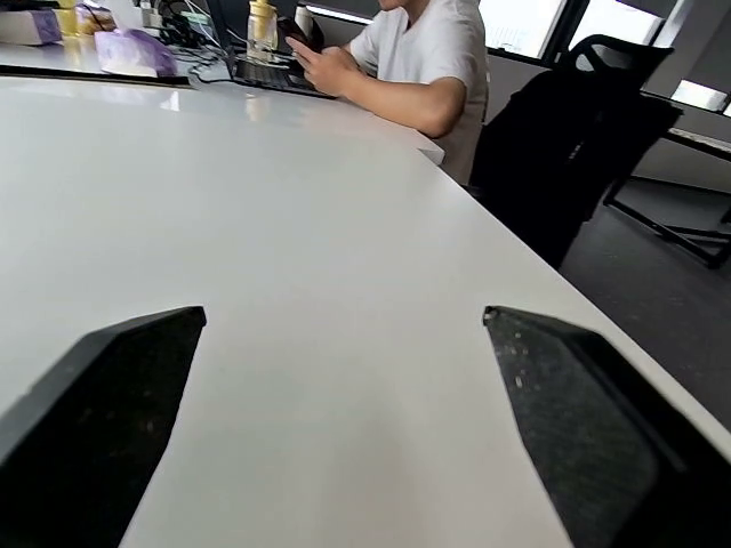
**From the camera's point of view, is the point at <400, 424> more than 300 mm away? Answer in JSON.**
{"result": false}

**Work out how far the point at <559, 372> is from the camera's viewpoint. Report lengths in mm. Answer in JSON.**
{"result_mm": 68}

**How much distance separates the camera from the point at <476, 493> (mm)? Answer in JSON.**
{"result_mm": 133}

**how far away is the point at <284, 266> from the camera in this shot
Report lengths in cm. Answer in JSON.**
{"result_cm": 22.5}

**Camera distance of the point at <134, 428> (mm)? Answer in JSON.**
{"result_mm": 69}

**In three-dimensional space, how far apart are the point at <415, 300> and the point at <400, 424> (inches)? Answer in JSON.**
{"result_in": 3.6}

